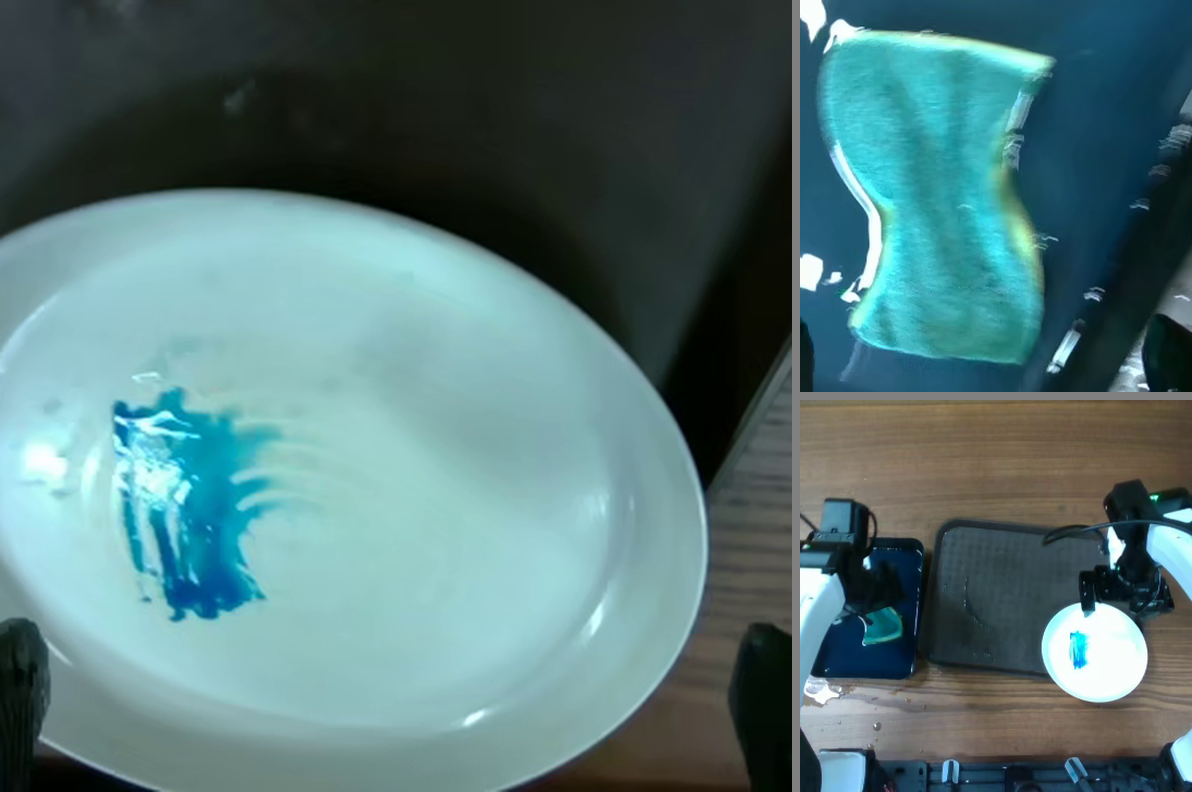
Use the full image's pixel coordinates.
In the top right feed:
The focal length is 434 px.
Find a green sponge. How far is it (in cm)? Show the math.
Location: (939, 199)
Edge pixels: (925, 356), (937, 35)
Apparent size = sqrt((937 - 925)^2 + (356 - 35)^2) = 321 px
Physical size: about 11.8 cm
Distance = focal length * physical size / apparent size = 434 * 11.8 / 321 = 16.0 cm
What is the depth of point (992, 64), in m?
0.14
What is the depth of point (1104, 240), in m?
0.19
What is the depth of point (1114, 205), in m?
0.18
